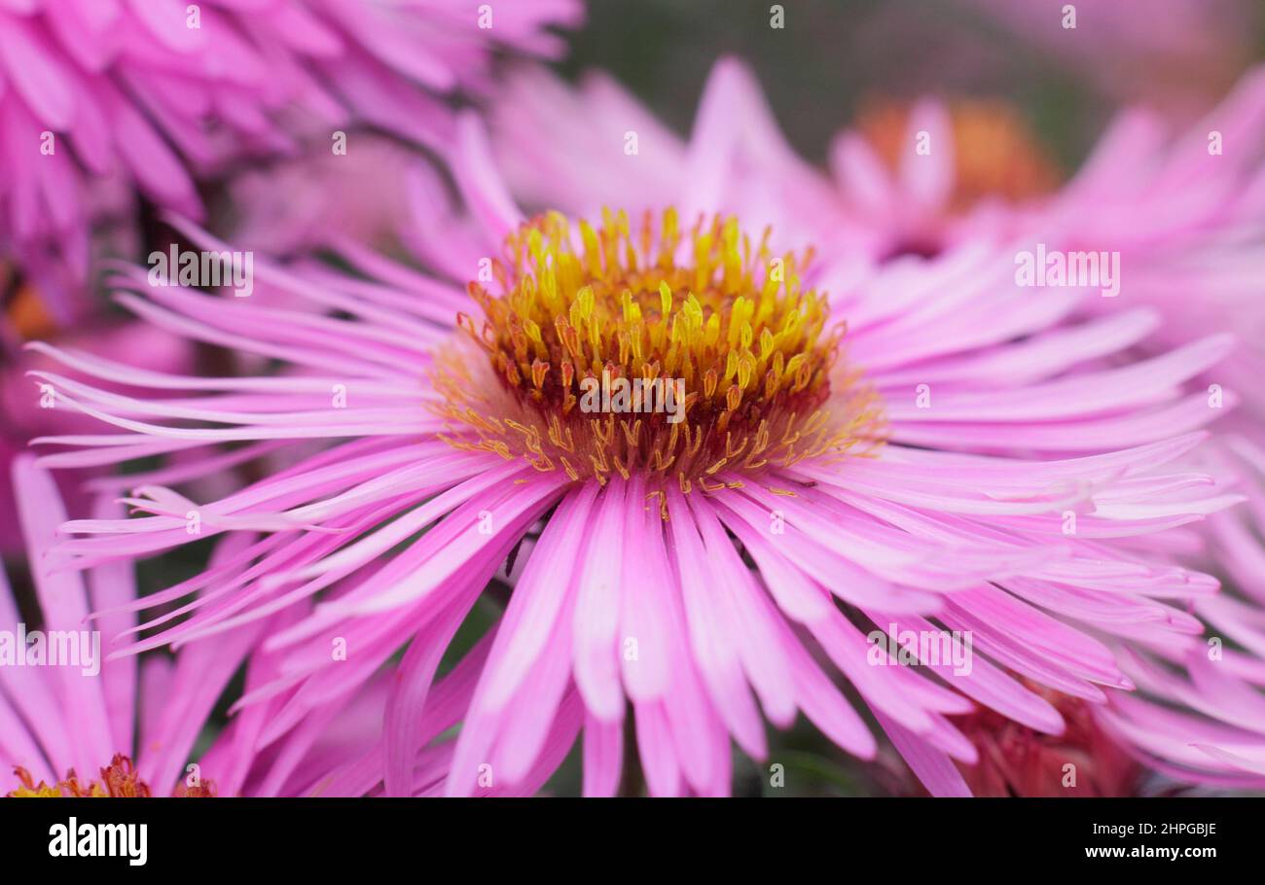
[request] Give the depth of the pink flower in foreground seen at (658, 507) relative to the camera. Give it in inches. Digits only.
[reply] 2.3
